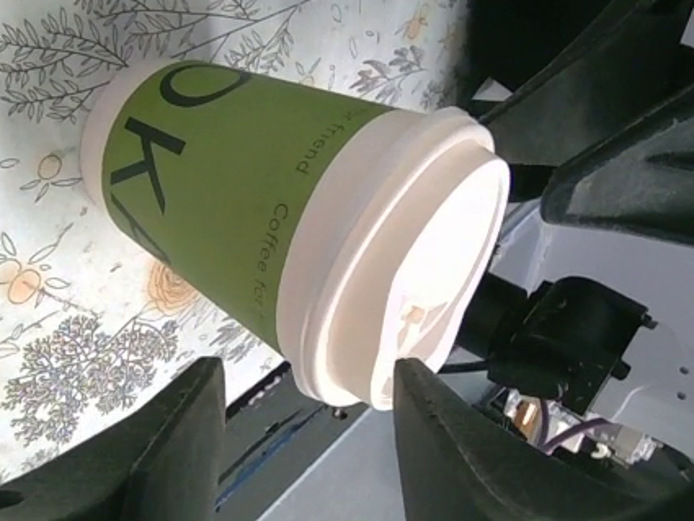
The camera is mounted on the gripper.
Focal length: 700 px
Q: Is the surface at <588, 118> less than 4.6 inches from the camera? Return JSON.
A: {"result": false}
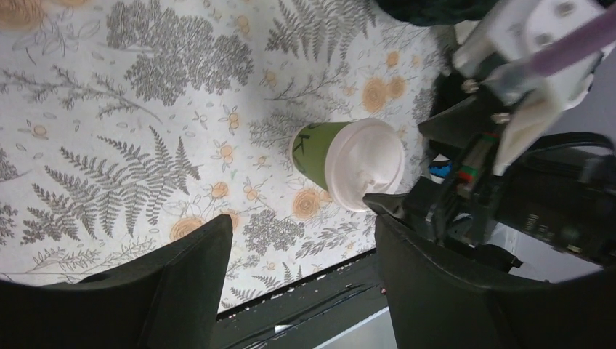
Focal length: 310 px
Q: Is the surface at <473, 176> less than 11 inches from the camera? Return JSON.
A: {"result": true}
